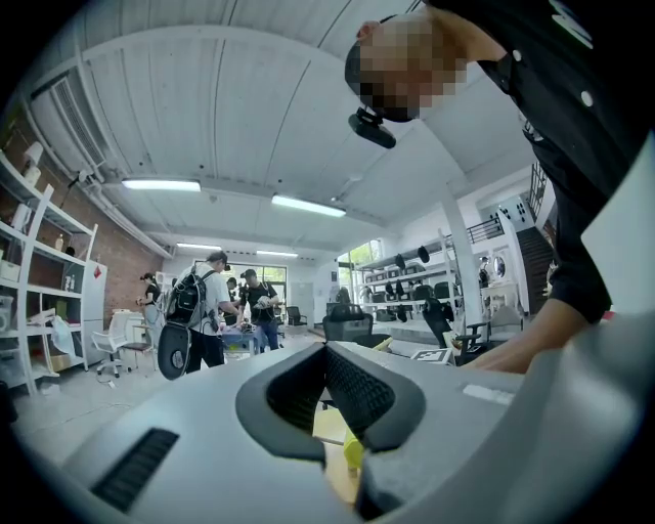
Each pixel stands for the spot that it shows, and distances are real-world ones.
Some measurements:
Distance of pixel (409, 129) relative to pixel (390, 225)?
approx. 7.6 feet
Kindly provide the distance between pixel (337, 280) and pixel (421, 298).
approx. 14.1 feet
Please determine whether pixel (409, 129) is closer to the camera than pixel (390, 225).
yes
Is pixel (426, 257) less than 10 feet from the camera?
yes
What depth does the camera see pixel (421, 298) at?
approx. 8.4 feet
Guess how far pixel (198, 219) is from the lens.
approx. 9.9 feet
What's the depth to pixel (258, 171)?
approx. 6.6 feet
